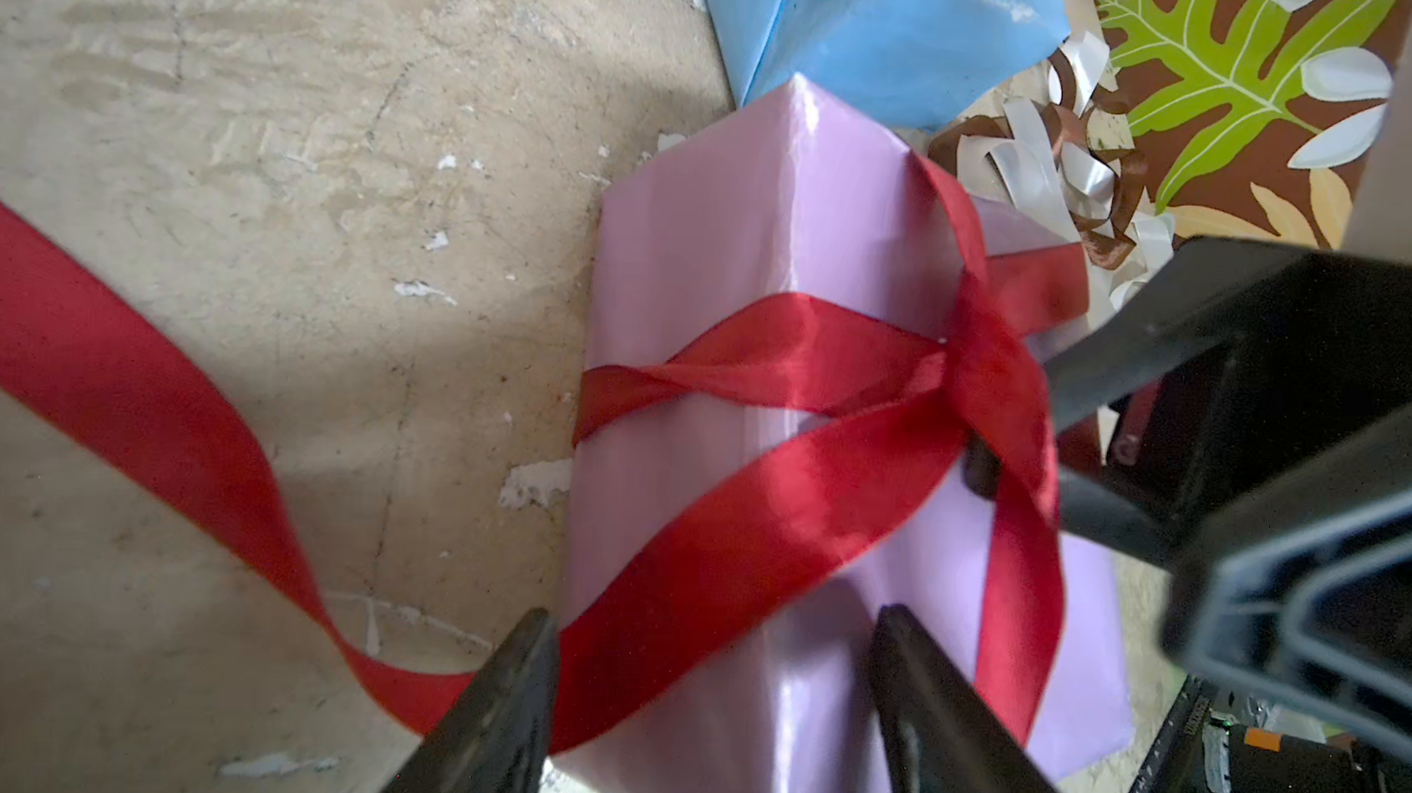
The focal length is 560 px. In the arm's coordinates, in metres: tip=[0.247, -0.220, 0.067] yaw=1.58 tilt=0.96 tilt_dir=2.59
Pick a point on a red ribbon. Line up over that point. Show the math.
Red ribbon: pixel (756, 522)
Going straight down, the gripper lands at: (722, 641)
Offset right in the picture ≈ -0.004 m
Offset up in the picture ≈ 0.018 m
Picture right, in the arm's axes = (cos(yaw), sin(yaw)) = (cos(1.58), sin(1.58)) = (-0.009, 1.000)
Picture up, in the arm's axes = (-sin(yaw), cos(yaw)) = (-1.000, -0.009)
Move = offset right × picture right + offset up × picture up = -0.004 × (-0.009, 1.000) + 0.018 × (-1.000, -0.009) = (-0.018, -0.004) m
Target = tip + move = (0.247, -0.220) + (-0.018, -0.004) = (0.229, -0.224) m
Distance to move = √((-0.018)² + (-0.004)²) = 0.018 m
Lined up already (within 0.02 m)? 0.018 < 0.02, so yes
